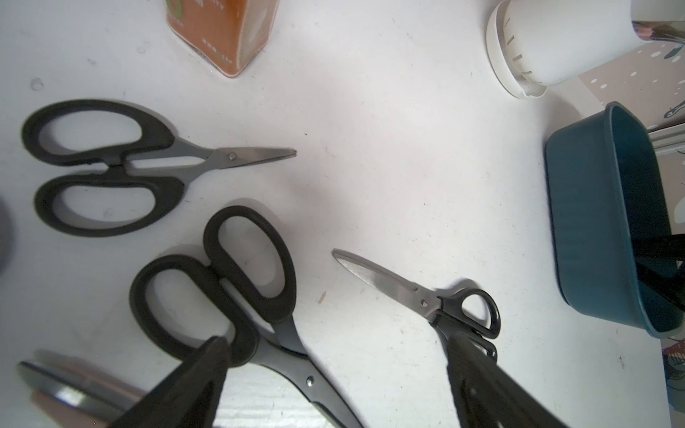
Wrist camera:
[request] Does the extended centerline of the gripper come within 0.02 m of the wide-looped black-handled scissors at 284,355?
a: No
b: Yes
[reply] a: No
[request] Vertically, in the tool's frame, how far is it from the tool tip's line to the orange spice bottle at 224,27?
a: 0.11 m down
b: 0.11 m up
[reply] b: 0.11 m up
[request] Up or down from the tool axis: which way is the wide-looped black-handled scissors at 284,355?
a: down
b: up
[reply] a: down
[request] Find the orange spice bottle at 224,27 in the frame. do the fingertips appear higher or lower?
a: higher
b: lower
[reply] b: lower
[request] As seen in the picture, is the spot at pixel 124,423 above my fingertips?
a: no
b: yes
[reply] a: no
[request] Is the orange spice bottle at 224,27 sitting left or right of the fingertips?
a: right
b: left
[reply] b: left
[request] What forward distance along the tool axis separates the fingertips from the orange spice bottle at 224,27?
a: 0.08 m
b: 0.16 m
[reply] a: 0.08 m
